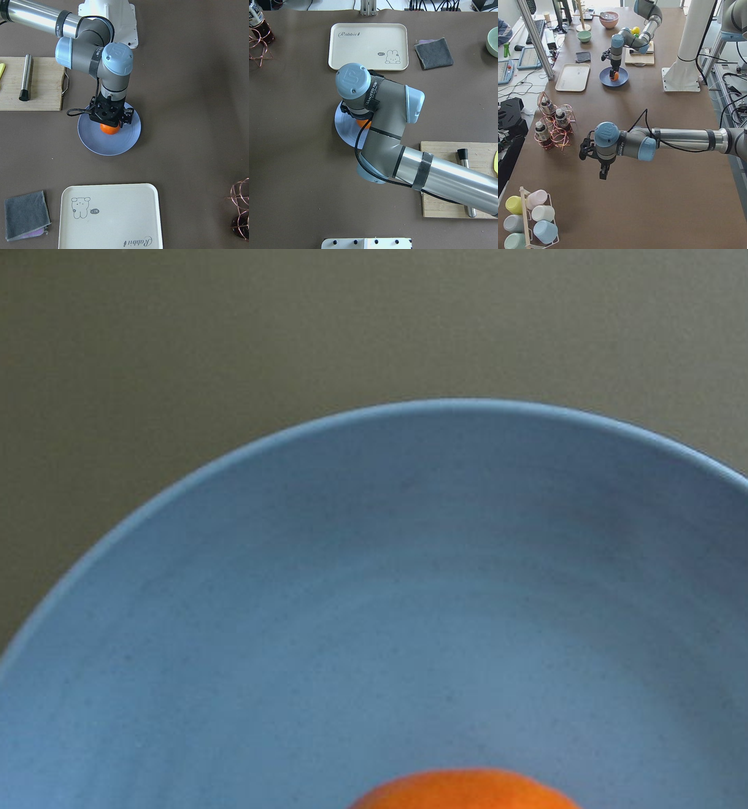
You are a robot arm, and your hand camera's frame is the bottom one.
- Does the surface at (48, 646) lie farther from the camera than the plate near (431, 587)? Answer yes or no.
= No
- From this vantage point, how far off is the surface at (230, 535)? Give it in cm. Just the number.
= 16.7
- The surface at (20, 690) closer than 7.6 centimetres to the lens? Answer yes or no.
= No
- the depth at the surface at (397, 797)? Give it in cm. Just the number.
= 14.5
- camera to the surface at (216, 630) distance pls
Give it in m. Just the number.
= 0.173
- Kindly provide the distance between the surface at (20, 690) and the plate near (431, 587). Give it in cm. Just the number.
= 9.3
